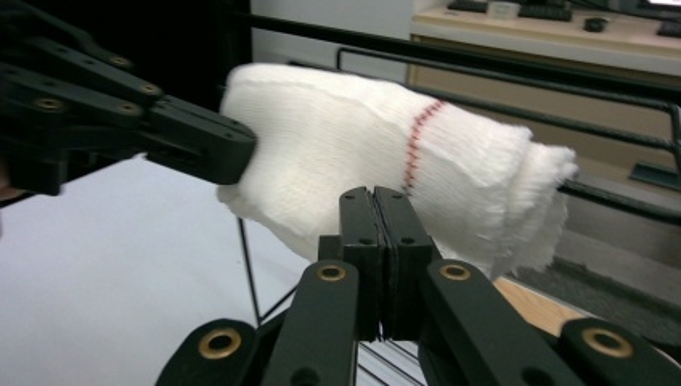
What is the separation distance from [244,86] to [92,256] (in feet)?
1.327

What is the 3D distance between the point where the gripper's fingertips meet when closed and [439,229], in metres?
0.029

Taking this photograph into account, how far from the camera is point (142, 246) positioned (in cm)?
44.7

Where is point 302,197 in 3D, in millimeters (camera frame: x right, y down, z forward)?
(-16, 2, 147)

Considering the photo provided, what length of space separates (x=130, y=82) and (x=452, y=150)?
134 mm

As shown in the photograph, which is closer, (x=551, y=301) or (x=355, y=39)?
(x=551, y=301)

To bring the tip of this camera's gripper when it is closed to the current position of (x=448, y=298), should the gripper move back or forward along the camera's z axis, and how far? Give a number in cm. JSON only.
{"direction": "back", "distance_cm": 5.2}

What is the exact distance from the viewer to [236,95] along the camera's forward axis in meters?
0.154

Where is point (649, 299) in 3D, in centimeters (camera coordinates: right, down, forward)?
(102.6, 35.5, 114.8)

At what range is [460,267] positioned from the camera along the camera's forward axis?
0.229ft

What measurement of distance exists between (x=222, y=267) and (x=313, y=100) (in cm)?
33.0

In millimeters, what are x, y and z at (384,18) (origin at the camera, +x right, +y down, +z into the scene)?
(170, -660, 1319)

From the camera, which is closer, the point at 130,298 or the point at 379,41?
the point at 130,298

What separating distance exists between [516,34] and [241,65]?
1100mm

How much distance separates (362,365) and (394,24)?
1.276 metres

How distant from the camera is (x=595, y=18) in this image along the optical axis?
3.580 feet

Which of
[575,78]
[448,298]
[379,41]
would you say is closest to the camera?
[448,298]

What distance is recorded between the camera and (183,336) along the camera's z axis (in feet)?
1.135

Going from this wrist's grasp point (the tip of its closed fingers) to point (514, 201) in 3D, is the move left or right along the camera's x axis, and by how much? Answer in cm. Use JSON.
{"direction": "right", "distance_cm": 5.5}

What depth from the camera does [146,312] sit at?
0.368m

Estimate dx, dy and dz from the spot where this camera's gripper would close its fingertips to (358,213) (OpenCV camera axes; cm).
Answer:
(-0.4, -0.1, -2.0)

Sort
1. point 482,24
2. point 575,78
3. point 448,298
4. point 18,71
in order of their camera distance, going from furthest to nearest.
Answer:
point 482,24 → point 575,78 → point 18,71 → point 448,298

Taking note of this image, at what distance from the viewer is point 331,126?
0.475ft

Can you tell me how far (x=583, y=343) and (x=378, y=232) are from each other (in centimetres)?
4.5

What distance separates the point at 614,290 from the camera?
3.870 feet

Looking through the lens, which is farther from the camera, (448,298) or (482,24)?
(482,24)

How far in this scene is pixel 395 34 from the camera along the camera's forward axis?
132.3 centimetres
